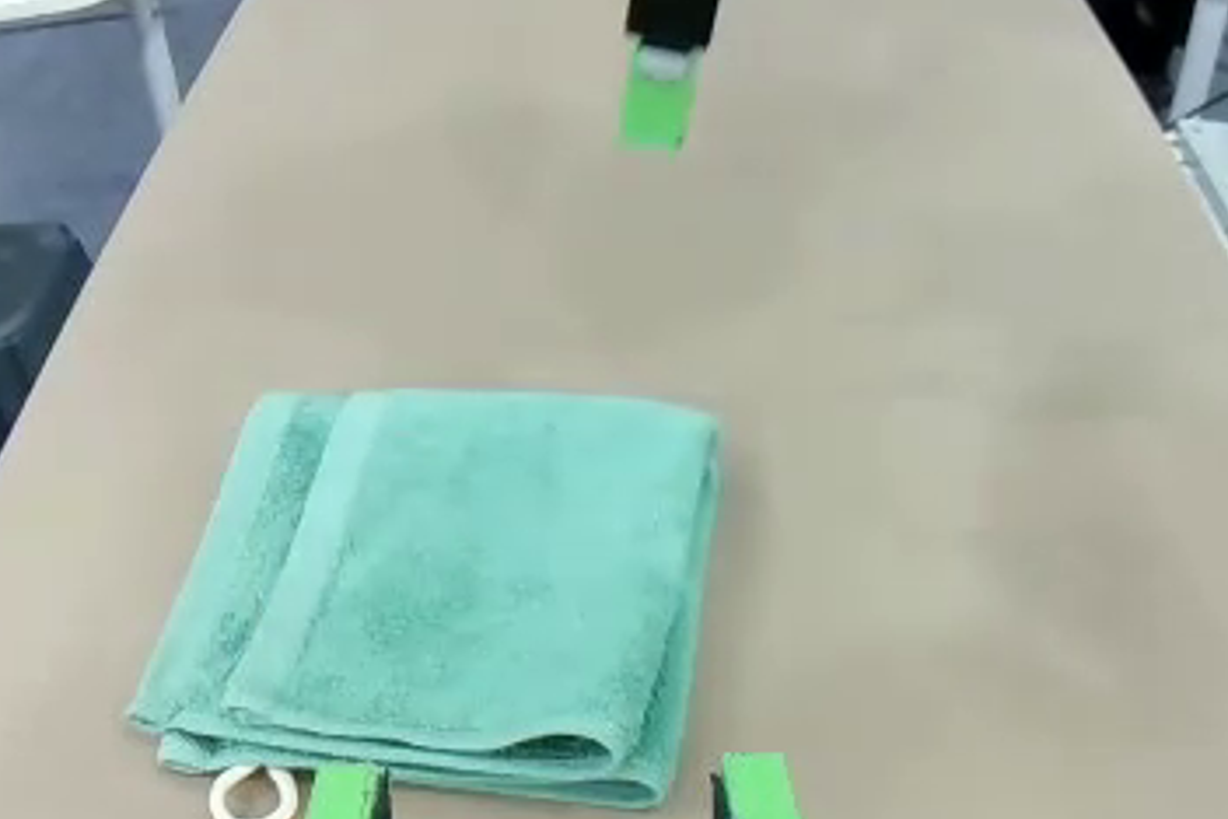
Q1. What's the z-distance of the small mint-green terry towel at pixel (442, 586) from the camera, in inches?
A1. 18.8

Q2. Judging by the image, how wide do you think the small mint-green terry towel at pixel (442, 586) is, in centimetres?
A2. 19.6

